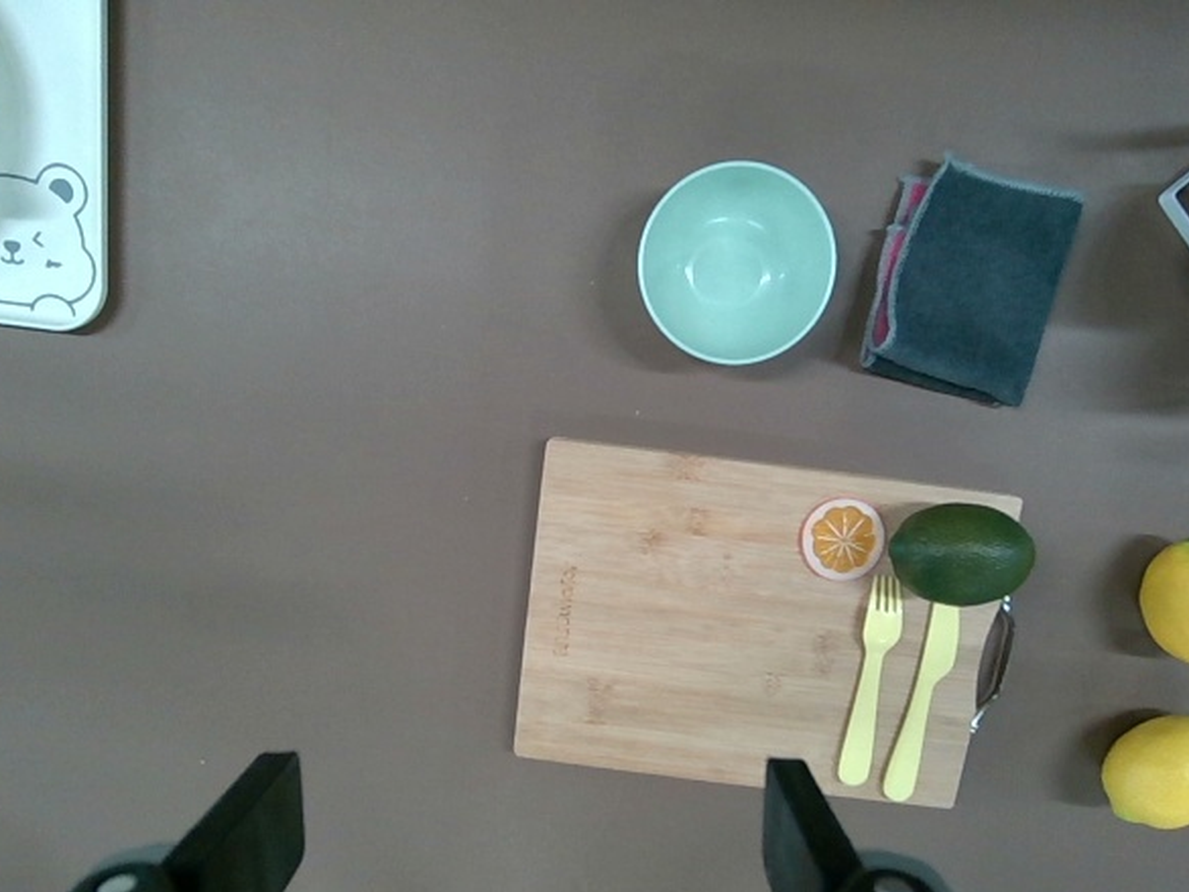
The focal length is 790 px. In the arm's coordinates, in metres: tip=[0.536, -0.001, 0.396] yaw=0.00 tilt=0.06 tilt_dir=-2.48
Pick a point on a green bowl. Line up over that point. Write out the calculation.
Green bowl: at (738, 242)
Spot straight below the gripper: (596, 493)
Gap right in the image ≈ 0.094 m
Gap up in the image ≈ 0.165 m
Image right, in the arm's axes = (cos(yaw), sin(yaw)) = (cos(0.00), sin(0.00)) = (1.000, 0.000)
Image up, in the arm's axes = (-sin(yaw), cos(yaw)) = (0.000, 1.000)
Move = gap right × image right + gap up × image up = 0.094 × (1.000, 0.000) + 0.165 × (0.000, 1.000) = (0.094, 0.165) m
Goal = tip + move = (0.536, -0.001) + (0.094, 0.165) = (0.630, 0.164) m
Distance to move = √(0.094² + 0.165²) = 0.190 m
Lined up before moving (within 0.02 m)? 0.190 ≥ 0.02, so no
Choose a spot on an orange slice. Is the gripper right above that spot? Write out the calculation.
Orange slice: at (842, 533)
Spot straight below the gripper: (596, 493)
Gap right in the image ≈ 0.168 m
Gap up in the image ≈ -0.028 m
Image right, in the arm's axes = (cos(yaw), sin(yaw)) = (cos(0.00), sin(0.00)) = (1.000, 0.000)
Image up, in the arm's axes = (-sin(yaw), cos(yaw)) = (0.000, 1.000)
Move = gap right × image right + gap up × image up = 0.168 × (1.000, 0.000) + (-0.028) × (0.000, 1.000) = (0.168, -0.028) m
Goal = tip + move = (0.536, -0.001) + (0.168, -0.028) = (0.704, -0.029) m
Distance to move = √(0.168² + (-0.028)²) = 0.170 m
Lined up (within 0.02 m)? 0.170 ≥ 0.02, so no
